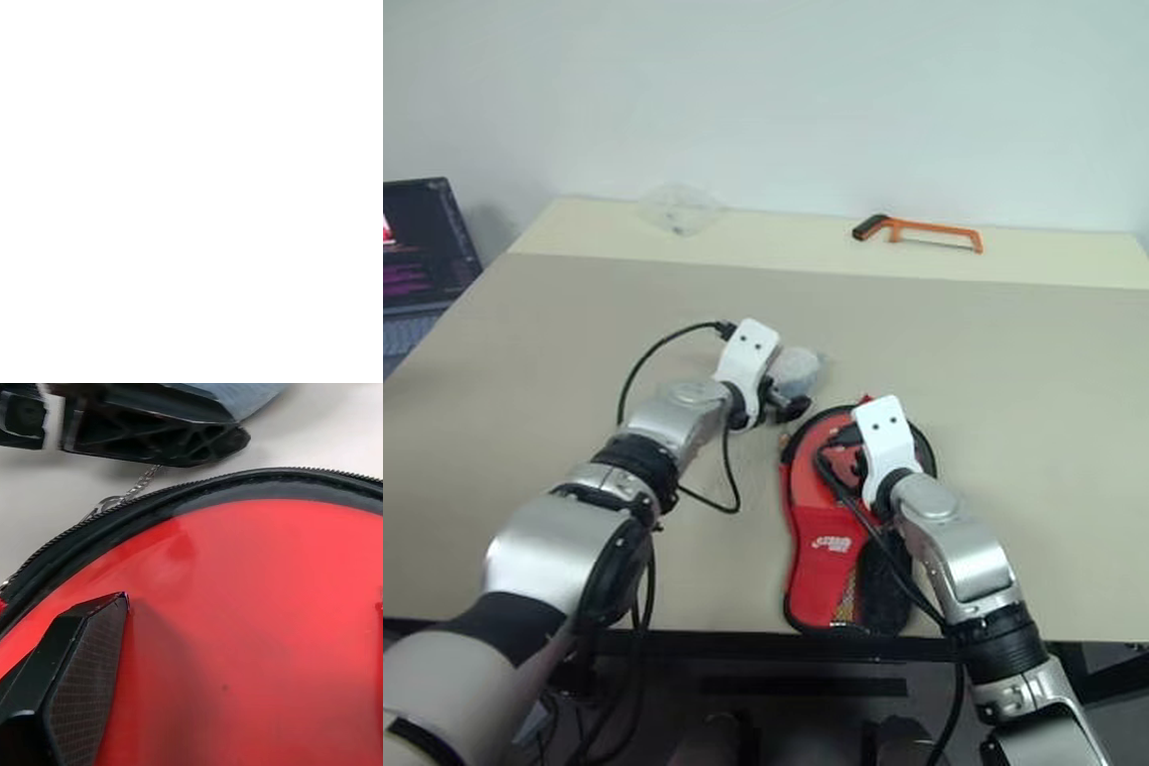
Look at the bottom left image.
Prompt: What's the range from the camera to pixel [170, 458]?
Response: ~14 cm

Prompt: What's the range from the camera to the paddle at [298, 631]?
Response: ~10 cm

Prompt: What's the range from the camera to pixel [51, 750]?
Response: ~6 cm

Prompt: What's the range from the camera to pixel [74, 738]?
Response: ~7 cm

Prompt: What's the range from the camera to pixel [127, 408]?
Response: ~12 cm

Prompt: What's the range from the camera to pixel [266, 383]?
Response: ~16 cm

